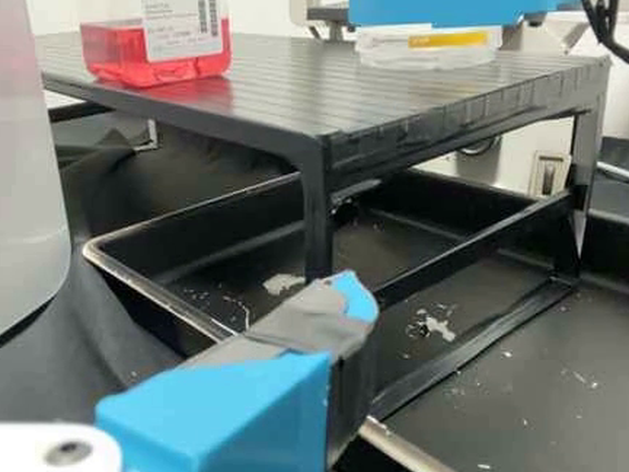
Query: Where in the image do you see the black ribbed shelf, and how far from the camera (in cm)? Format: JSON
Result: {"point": [312, 89], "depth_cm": 33.2}
